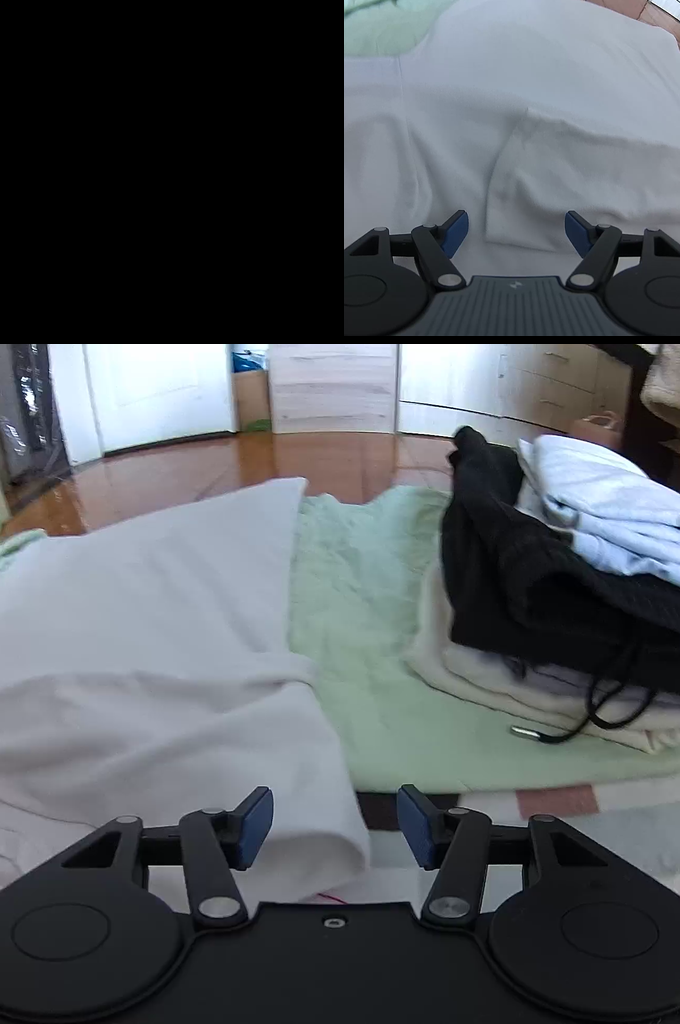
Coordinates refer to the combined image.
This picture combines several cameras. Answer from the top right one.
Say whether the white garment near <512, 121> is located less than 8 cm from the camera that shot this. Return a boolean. false
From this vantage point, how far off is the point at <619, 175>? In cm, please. That's 19.9 cm.
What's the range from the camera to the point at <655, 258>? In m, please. Estimated at 0.065 m.
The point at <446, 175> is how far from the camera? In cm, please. 16.9 cm, roughly.
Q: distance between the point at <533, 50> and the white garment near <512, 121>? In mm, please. About 131 mm.
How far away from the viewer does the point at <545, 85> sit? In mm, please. About 233 mm.
